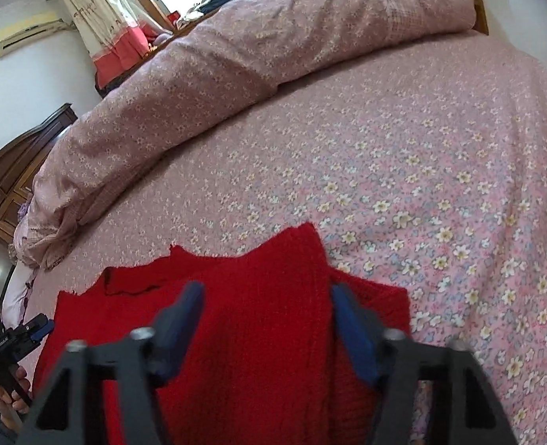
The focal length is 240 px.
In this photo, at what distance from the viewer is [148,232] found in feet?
0.946

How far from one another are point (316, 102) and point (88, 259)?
1.499 feet

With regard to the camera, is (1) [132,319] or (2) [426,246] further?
(1) [132,319]

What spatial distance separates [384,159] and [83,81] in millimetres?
2671

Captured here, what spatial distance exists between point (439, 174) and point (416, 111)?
0.286 ft

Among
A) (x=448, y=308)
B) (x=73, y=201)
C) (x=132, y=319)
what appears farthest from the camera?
(x=73, y=201)

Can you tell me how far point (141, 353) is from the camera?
0.198 ft

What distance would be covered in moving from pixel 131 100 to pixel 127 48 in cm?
217.1

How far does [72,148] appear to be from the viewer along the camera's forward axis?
32.6cm

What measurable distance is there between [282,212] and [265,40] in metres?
0.261

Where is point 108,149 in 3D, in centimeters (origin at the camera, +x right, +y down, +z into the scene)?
(-27.9, -12.5, 32.8)

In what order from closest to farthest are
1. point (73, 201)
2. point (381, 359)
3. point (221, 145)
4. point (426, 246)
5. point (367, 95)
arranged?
1. point (381, 359)
2. point (426, 246)
3. point (367, 95)
4. point (221, 145)
5. point (73, 201)

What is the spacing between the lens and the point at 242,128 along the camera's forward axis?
318 mm

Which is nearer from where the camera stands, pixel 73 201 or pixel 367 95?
pixel 367 95

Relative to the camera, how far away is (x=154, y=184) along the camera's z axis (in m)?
0.359

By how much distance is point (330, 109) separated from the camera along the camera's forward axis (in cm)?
25.1

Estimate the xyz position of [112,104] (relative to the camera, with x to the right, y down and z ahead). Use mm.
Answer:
(-261, -194, 295)

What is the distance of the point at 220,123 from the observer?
36.4cm

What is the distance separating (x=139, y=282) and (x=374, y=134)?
0.278m

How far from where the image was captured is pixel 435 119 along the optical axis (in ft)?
0.563

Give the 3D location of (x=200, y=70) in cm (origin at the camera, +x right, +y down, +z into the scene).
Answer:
(-10.1, -21.5, 28.3)

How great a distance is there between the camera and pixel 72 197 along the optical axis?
350 millimetres

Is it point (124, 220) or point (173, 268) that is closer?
point (173, 268)
